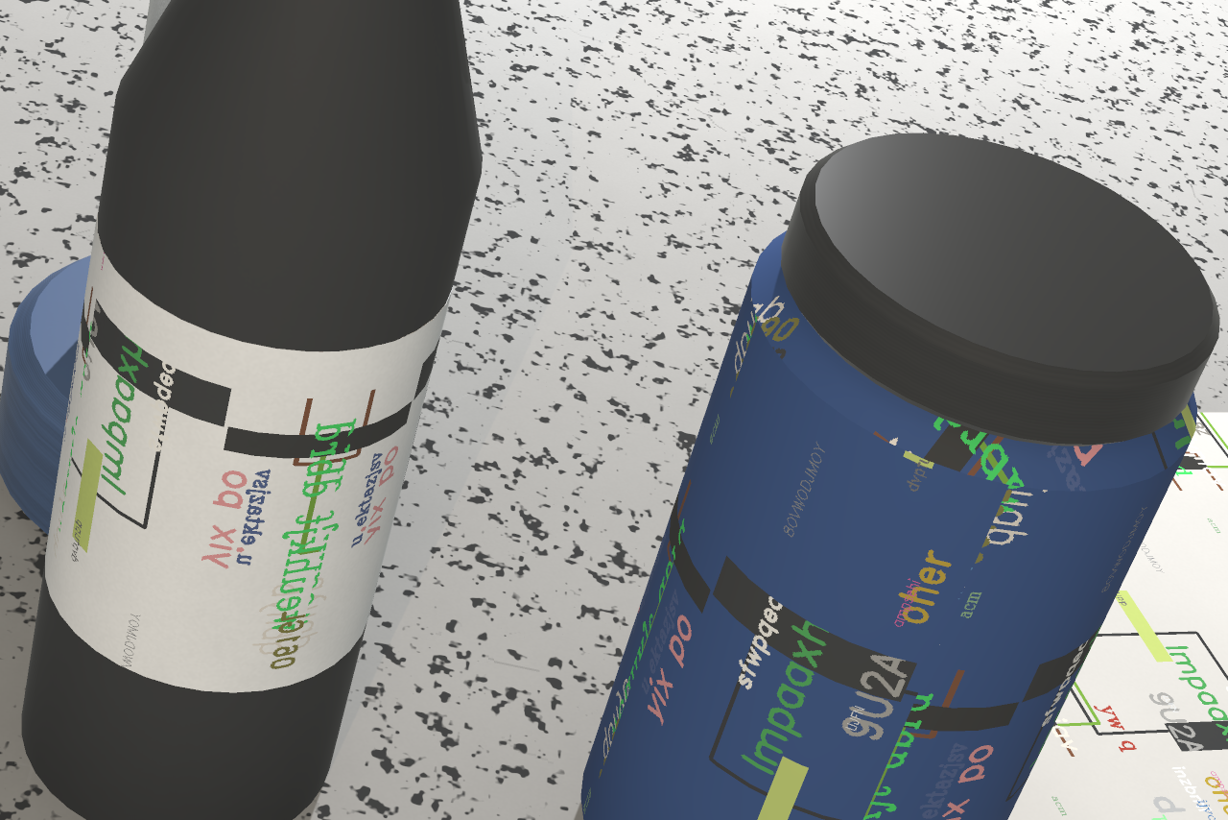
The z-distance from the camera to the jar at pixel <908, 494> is 39.5 centimetres.
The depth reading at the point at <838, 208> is 40.7 centimetres.
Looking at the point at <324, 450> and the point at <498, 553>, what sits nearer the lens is the point at <324, 450>.
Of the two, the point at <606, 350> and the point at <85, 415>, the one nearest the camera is the point at <85, 415>.
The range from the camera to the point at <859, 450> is 39.6 centimetres.
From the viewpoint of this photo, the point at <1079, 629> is 42.2 centimetres away.
